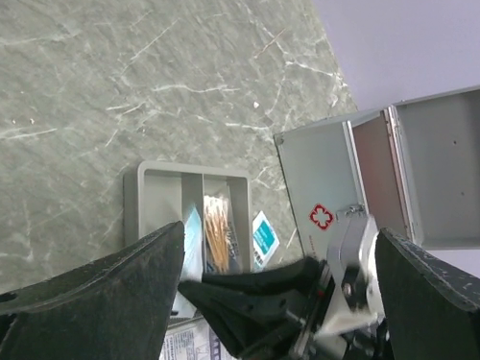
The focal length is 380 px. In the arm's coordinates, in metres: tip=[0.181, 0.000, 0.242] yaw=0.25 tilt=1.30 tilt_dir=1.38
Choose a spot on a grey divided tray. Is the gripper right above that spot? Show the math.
Grey divided tray: pixel (162, 191)
Spot straight below the gripper: (26, 240)
Offset right in the picture ≈ 0.114 m
Offset up in the picture ≈ 0.054 m
Picture right, in the arm's axes = (cos(yaw), sin(yaw)) = (cos(0.25), sin(0.25)) = (0.969, 0.247)
Picture up, in the arm's axes = (-sin(yaw), cos(yaw)) = (-0.247, 0.969)
Move = offset right × picture right + offset up × picture up = 0.114 × (0.969, 0.247) + 0.054 × (-0.247, 0.969) = (0.097, 0.080) m
New position = tip + move = (0.181, 0.000) + (0.097, 0.080) = (0.278, 0.080) m
Length of the move = √(0.097² + 0.080²) = 0.126 m
Lined up (within 0.02 m)? 0.126 ≥ 0.02, so no
